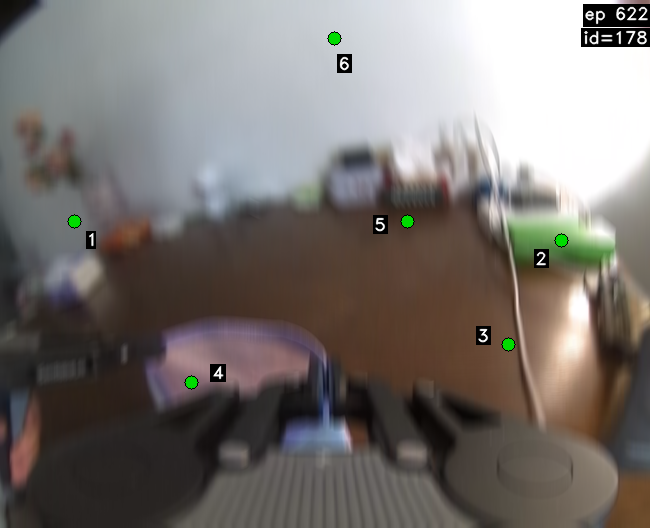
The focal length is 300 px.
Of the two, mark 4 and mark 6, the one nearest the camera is mark 4.
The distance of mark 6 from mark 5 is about 39.1 centimetres.
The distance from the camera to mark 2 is 27.4 centimetres.
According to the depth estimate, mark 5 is 43.8 centimetres from the camera.
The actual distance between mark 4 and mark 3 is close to 25.1 centimetres.
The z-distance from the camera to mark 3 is 22.0 centimetres.
